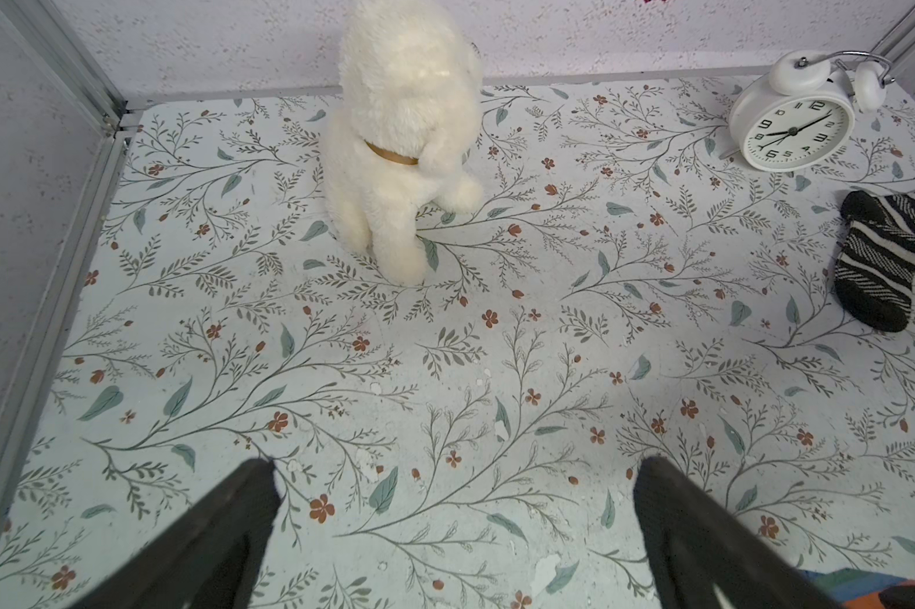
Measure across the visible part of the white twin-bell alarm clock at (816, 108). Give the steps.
Real span ≈ 11.4 cm
Opposite edges: (776, 62), (845, 142)
Span in pixels = sqrt((845 - 776)^2 + (142 - 62)^2) = 106 px
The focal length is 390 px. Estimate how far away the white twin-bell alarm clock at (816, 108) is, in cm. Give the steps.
Depth = focal length * real span / span in pixels = 390 * 11.4 / 106 = 41.9 cm
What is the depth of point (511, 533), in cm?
30.4
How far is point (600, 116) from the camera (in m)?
0.53
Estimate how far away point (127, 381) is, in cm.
33.8
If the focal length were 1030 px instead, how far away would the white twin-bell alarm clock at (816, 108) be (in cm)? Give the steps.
Depth = focal length * real span / span in pixels = 1030 * 11.4 / 106 = 110.8 cm
